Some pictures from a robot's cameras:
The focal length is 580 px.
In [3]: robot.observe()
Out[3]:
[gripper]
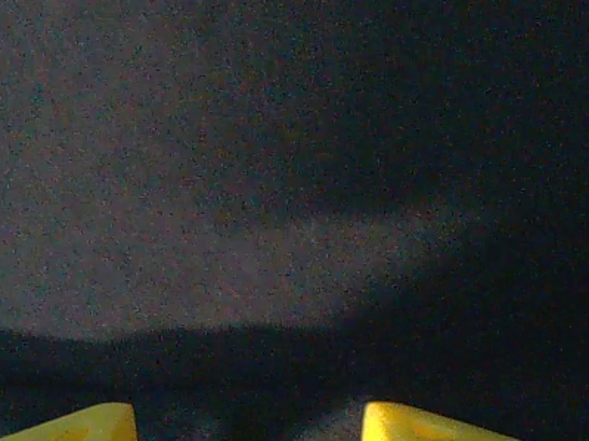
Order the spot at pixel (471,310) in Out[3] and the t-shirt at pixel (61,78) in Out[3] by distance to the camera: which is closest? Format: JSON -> {"answer": "spot at pixel (471,310) in Out[3]"}
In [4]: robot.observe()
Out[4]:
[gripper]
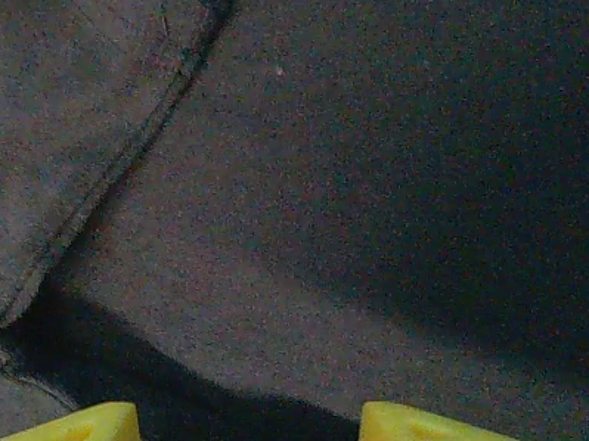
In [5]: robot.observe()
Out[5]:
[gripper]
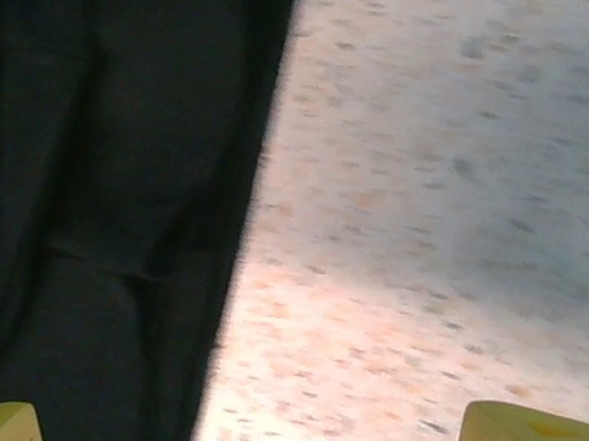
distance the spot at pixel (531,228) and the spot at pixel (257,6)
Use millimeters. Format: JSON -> {"answer_mm": 96}
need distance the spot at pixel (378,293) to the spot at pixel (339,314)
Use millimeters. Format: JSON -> {"answer_mm": 12}
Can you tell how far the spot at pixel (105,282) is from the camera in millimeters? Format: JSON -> {"answer_mm": 178}
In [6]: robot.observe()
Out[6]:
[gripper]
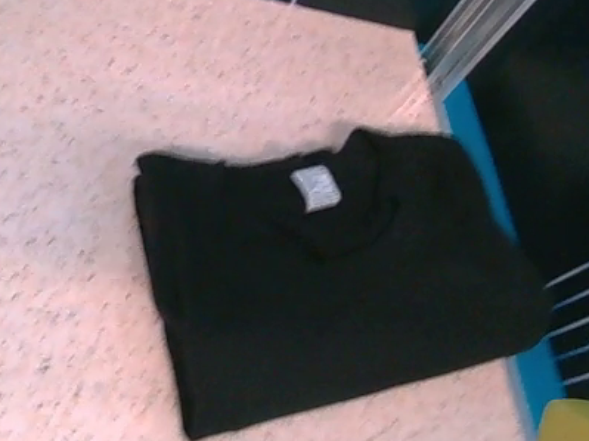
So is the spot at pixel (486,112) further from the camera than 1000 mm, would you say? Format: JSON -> {"answer": false}
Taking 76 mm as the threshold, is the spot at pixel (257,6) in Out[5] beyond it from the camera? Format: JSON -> {"answer": true}
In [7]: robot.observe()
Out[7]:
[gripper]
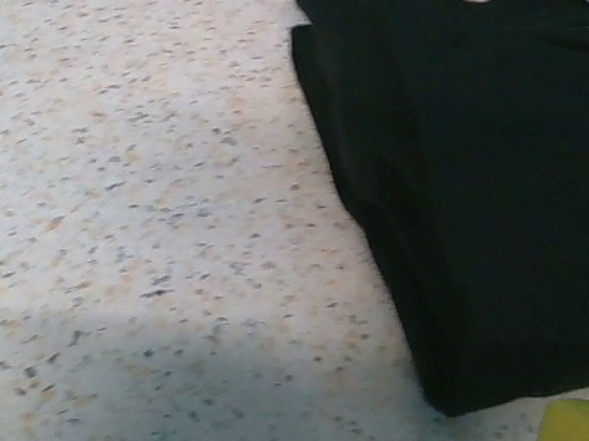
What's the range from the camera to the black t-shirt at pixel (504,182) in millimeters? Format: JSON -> {"answer_mm": 152}
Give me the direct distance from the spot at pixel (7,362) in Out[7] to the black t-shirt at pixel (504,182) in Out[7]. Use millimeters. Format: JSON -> {"answer_mm": 142}
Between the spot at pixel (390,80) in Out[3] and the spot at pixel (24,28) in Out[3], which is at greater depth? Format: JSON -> {"answer": "spot at pixel (24,28) in Out[3]"}
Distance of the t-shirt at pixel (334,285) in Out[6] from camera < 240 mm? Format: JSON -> {"answer": false}
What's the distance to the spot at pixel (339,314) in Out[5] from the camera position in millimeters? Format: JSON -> {"answer_mm": 162}
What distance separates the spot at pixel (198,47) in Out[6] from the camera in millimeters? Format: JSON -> {"answer_mm": 463}
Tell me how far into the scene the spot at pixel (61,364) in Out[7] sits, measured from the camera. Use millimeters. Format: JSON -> {"answer_mm": 157}
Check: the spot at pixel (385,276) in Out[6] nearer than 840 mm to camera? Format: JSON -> {"answer": true}
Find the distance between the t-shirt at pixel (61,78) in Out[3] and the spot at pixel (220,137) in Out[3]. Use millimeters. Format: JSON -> {"answer_mm": 46}
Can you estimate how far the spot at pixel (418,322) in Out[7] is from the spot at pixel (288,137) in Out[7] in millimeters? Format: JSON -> {"answer_mm": 90}
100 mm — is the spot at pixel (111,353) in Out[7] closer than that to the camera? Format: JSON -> {"answer": false}
